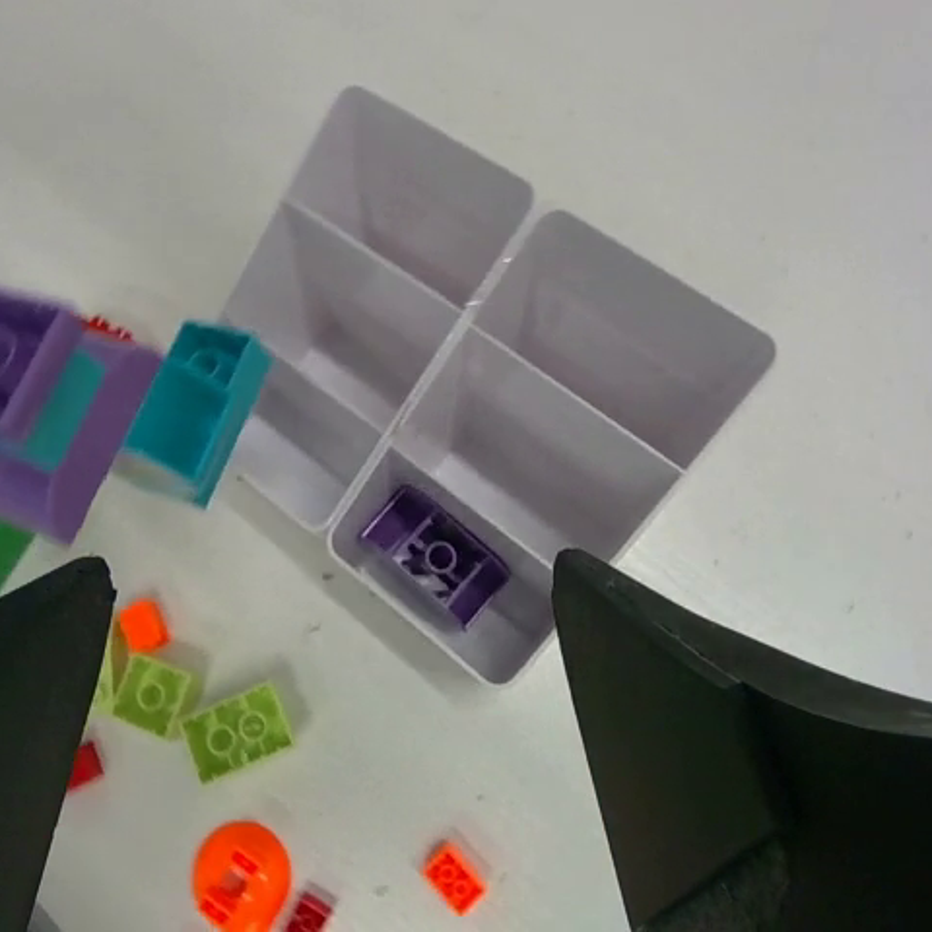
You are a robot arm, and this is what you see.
which way from the lime green brick near (243, 729) is the gripper in the image, left or right?
=> right
do the fingertips overshoot the lime green brick near (243, 729) when the gripper goes 5 inches forward? Write 1 for yes and 0 for no.
=> 1
